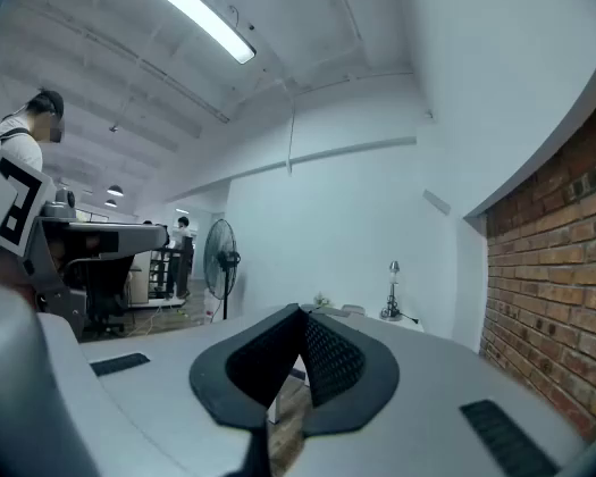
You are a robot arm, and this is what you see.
Please compute the straight-line distance between the surface at <168, 270> and the lamp at <393, 291>. I need it in m. Just the number. It may not be in the frame, in which case answer none. 3.31
Can you tell how far the surface at <333, 295> is from the camera (m)? Just the number. 1.30
